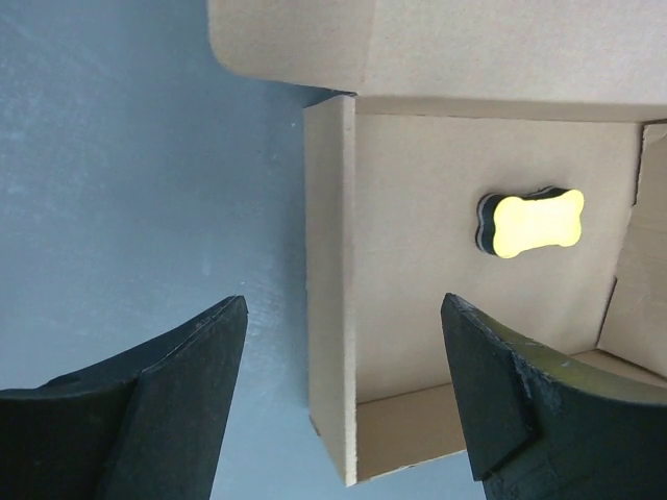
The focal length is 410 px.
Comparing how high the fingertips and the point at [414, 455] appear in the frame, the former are higher.
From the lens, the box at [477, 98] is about 6.7 in away.
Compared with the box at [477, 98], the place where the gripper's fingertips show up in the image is lower.
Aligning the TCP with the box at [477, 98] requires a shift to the right.
